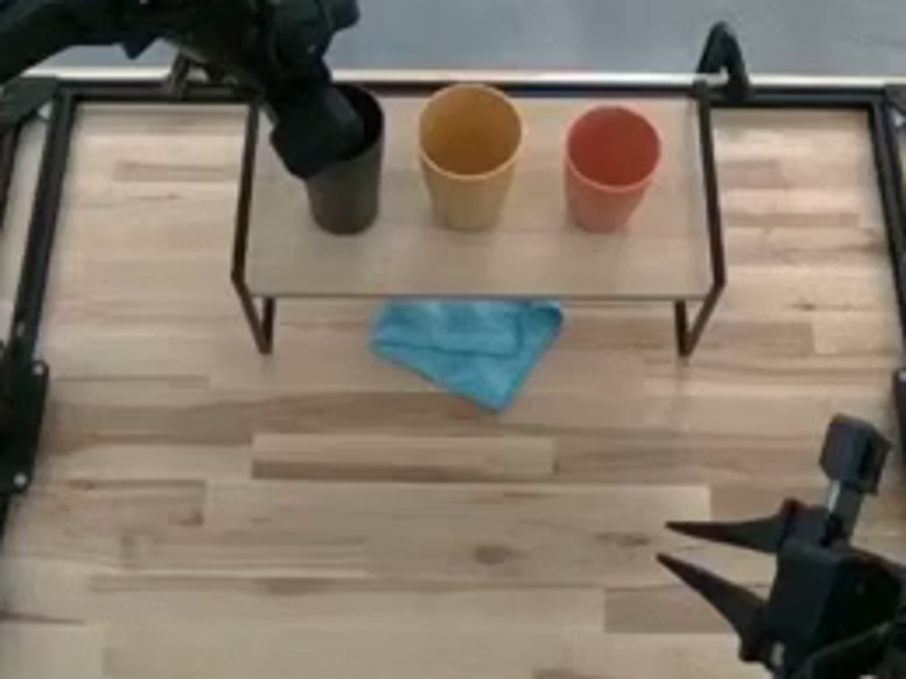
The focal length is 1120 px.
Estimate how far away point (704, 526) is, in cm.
59.6
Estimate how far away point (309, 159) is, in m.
0.80
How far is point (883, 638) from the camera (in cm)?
51.6
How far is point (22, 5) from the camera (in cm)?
66.3
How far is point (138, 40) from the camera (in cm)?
72.5
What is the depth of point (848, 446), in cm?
55.0
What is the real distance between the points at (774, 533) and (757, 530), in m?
0.02
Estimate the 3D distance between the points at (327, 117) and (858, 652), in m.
0.48
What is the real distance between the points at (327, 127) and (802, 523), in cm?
41.6
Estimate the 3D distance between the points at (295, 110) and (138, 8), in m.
0.16
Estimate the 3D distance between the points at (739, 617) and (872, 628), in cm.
7.1
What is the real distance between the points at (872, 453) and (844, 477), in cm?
2.0
